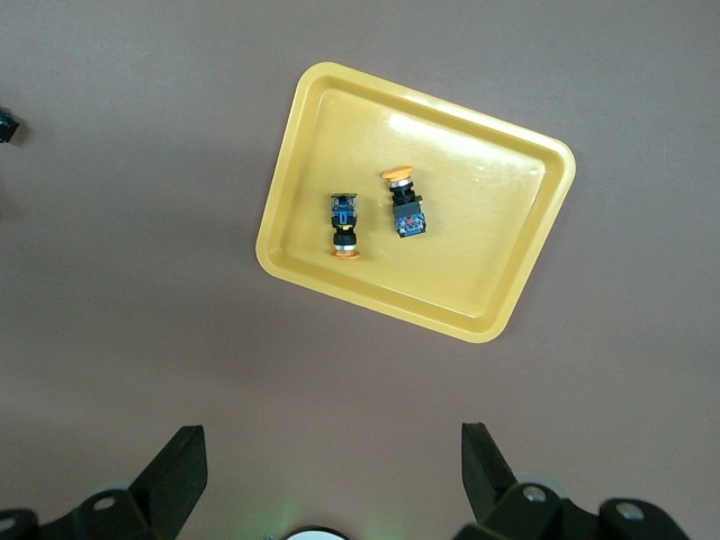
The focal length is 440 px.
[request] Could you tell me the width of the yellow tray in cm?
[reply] 32.8 centimeters
